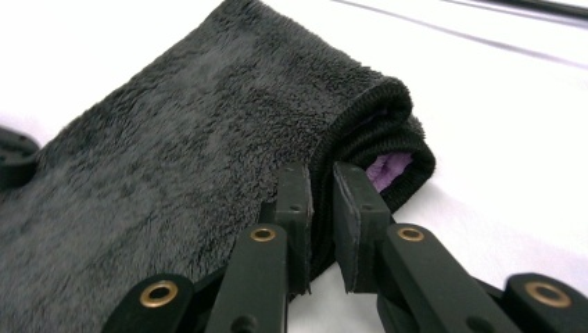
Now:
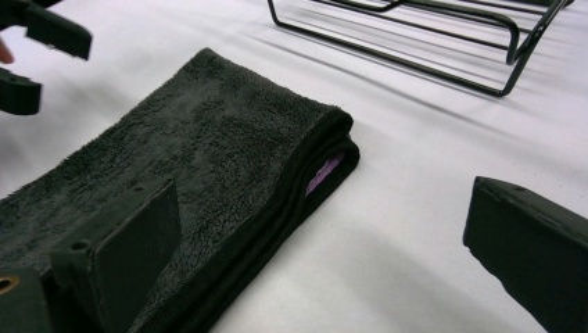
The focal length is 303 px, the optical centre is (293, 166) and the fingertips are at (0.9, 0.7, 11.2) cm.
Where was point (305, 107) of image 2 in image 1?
[361, 84]
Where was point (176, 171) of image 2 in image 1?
[184, 160]
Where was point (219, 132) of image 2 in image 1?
[243, 111]
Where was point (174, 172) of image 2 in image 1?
[181, 161]
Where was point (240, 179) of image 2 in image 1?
[262, 186]
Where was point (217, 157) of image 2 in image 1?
[235, 147]
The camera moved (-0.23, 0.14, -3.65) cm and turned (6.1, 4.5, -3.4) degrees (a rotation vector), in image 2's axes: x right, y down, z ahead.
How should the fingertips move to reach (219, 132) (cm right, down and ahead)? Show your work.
In image 1: (243, 111)
Lens distortion: small
With the camera's turn undone = (243, 111) rotated by (-6.1, -4.5, 3.4) degrees = (221, 140)
Disparity in y = 140 - 132 = 8 px, too small to triangulate
Depth: about 18.2 cm
Right of the camera = (x - centre x) * depth / focal length = (219 - 293) * 18.2 / 303 = -4.4 cm
Down from the camera = (y - centre y) * depth / focal length = (132 - 166) * 18.2 / 303 = -2.0 cm
From the fingertips = (right, down, depth) - fingertips = (-4.4, -2.0, 18.2) - (0.9, 0.7, 11.2) = (-5.3, -2.7, 7.0) cm
Between the fingers? no
